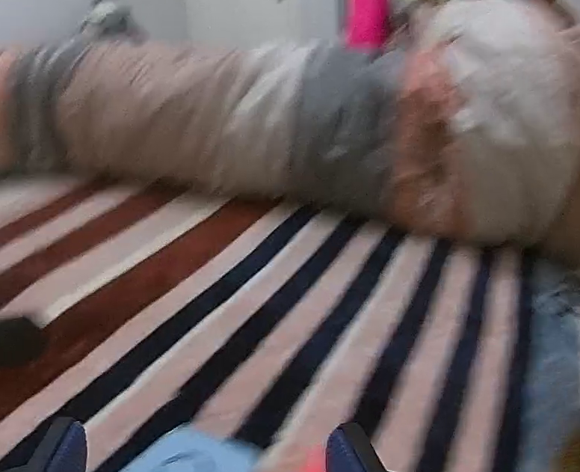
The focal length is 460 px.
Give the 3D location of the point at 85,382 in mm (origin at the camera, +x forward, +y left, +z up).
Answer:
(368, 182, -130)

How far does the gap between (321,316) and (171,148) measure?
1.228ft

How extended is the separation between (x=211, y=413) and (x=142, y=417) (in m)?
0.06

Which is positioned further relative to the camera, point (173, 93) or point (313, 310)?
point (173, 93)

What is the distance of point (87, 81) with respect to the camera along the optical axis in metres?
0.70

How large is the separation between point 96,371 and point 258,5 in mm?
3214

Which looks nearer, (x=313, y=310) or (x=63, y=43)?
(x=313, y=310)

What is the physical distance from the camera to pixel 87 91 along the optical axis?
70.3 cm

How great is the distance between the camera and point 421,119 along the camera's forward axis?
0.59m

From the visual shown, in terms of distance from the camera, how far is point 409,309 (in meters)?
0.50

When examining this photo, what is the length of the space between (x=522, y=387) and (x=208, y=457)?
31.0 centimetres

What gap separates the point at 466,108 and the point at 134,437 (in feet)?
1.72

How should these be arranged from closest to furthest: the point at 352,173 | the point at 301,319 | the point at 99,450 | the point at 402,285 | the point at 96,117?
1. the point at 99,450
2. the point at 301,319
3. the point at 402,285
4. the point at 352,173
5. the point at 96,117

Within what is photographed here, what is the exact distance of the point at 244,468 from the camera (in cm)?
26.2

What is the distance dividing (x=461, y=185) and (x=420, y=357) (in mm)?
264

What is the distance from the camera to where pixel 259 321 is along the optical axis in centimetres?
46.8

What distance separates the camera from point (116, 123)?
697mm

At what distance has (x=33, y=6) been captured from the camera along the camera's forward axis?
209.8cm

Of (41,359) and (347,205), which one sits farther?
(347,205)

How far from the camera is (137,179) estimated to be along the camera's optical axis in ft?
2.54

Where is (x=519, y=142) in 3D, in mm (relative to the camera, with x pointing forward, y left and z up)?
(509, -285, 122)

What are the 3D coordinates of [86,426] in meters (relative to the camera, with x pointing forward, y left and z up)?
(0.323, 0.163, -0.153)

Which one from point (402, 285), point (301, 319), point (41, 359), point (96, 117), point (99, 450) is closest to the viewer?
point (99, 450)
